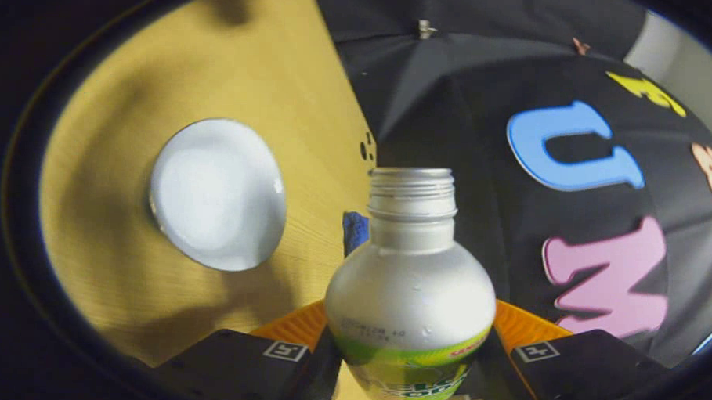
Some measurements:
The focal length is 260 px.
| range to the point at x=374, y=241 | 0.086 m |
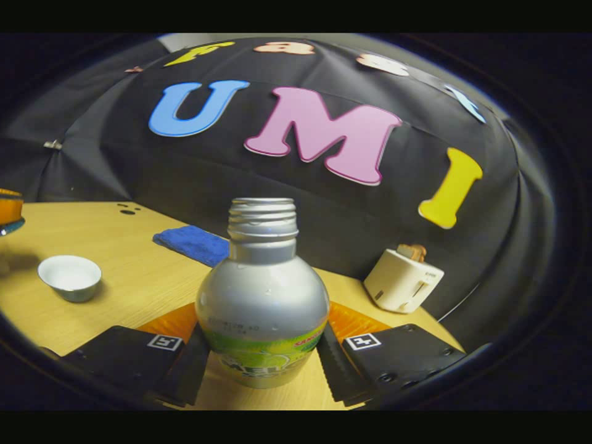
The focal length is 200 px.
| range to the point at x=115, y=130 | 0.323 m |
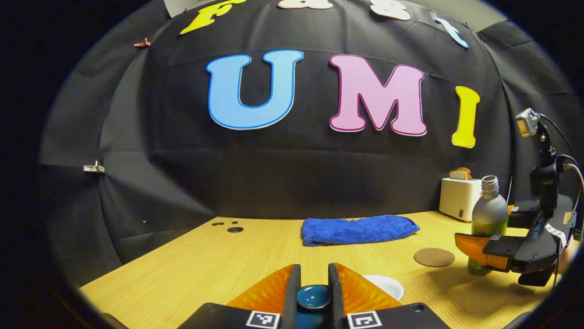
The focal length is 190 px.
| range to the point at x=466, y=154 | 0.528 m |
